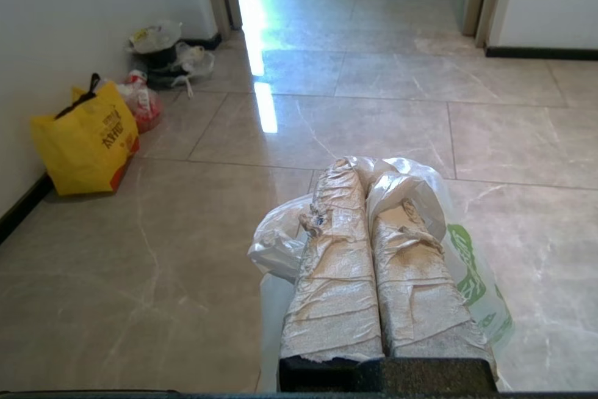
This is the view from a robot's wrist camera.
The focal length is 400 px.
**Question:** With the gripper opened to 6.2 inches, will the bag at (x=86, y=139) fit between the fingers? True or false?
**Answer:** false

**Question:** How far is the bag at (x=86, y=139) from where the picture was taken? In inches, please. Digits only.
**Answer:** 41

